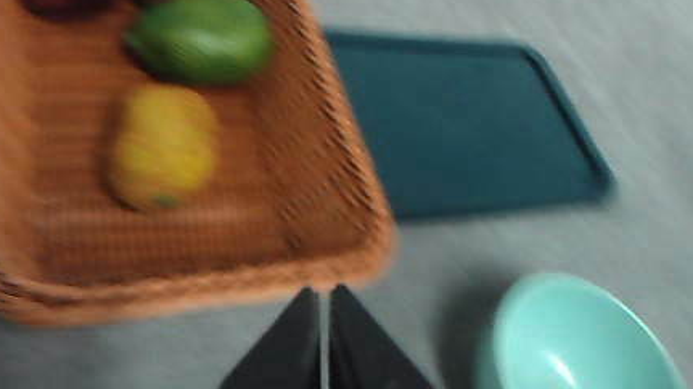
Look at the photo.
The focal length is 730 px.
If I tell the robot to shift its gripper rightward in the camera frame, will that help it reach the green fruit located at <208, 39>?
A: yes
B: no
B
Which direction, right or left, would you tug the dark green plate located at <471, 127> to get it farther from the middle of the image?
A: right
B: left
A
